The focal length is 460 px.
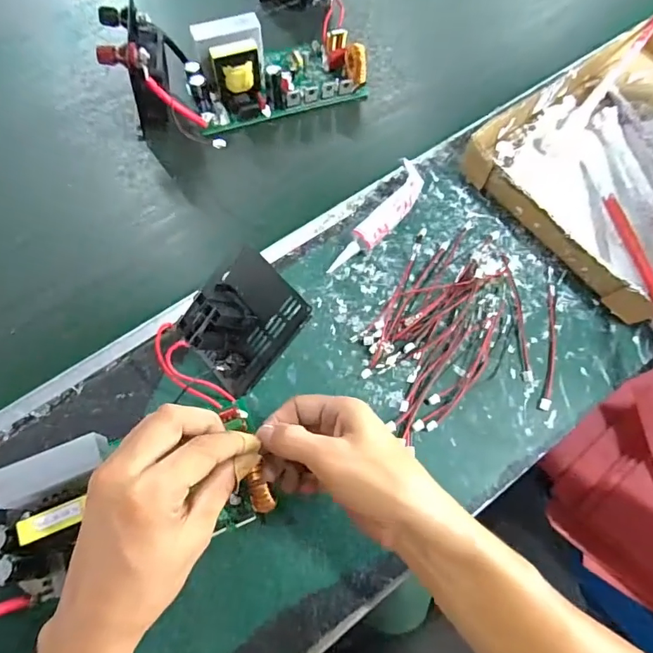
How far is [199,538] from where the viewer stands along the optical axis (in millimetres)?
255

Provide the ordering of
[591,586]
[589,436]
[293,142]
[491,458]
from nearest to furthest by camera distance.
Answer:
[491,458] → [293,142] → [591,586] → [589,436]

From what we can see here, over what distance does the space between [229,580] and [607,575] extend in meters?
0.696

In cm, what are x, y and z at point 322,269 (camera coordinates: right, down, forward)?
(-0.4, -5.2, 42.4)

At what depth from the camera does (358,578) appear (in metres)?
0.332

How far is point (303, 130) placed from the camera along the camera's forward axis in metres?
0.507

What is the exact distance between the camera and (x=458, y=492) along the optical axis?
0.358 m

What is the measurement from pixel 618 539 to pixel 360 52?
84.9 cm

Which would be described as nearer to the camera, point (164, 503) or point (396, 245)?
point (164, 503)

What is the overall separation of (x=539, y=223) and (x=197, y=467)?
0.372 metres

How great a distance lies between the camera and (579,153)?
1.617 feet

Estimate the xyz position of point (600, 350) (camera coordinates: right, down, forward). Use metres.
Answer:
(0.242, 0.022, 0.409)

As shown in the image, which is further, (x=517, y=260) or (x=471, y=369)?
(x=517, y=260)

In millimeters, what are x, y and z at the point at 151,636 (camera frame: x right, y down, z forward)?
(-124, 221, 316)

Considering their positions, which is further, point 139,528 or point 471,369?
point 471,369

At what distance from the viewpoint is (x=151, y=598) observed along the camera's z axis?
0.773 ft

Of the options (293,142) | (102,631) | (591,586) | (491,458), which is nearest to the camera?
(102,631)

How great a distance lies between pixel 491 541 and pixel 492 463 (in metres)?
0.107

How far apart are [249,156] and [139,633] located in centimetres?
43.6

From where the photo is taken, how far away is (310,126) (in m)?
0.507

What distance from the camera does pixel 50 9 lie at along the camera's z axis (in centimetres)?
116.2

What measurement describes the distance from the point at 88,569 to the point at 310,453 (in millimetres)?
132

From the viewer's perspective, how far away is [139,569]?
0.747ft
